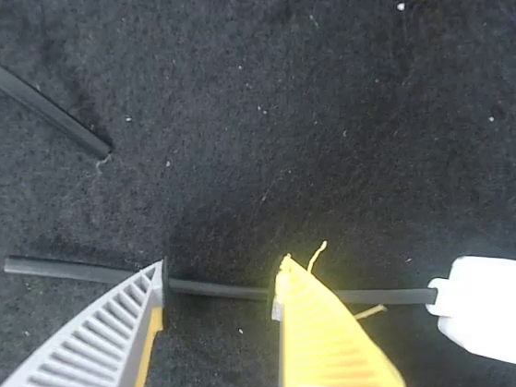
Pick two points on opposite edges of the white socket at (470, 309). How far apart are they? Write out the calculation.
Actual size ≈ 3.0 cm
Edge pixels: (470, 256), (470, 352)
Size in the image = 352 - 256 = 96 px
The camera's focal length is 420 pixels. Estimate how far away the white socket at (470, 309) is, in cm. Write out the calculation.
Distance = focal length · actual size / size in the image = 420 · 3.0 / 96 = 13.1 cm
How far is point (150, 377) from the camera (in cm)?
13.9
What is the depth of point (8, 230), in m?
0.13
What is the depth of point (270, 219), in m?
0.14
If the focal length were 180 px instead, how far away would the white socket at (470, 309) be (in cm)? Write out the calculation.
Distance = focal length · actual size / size in the image = 180 · 3.0 / 96 = 5.6 cm
